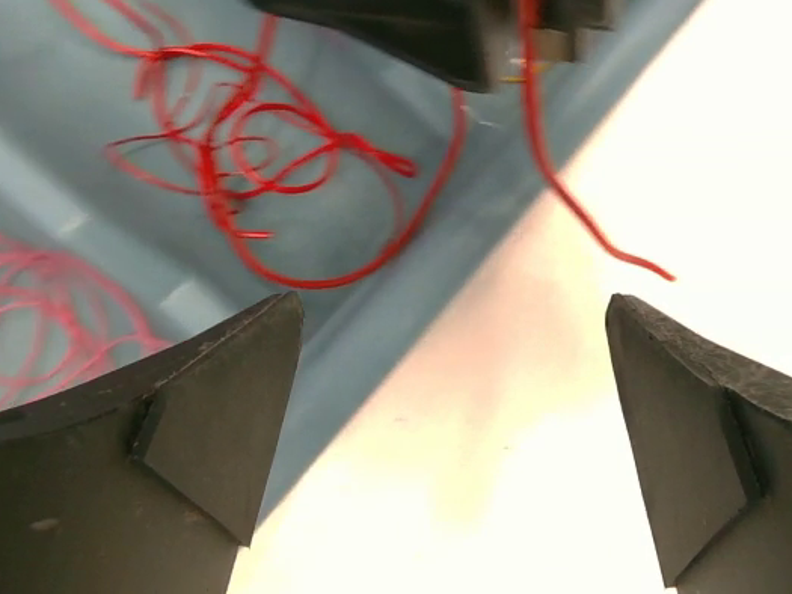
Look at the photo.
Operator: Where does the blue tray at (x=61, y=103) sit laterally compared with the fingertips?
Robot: left by 17.1 cm
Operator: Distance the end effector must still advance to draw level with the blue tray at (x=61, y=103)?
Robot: approx. 12.2 cm
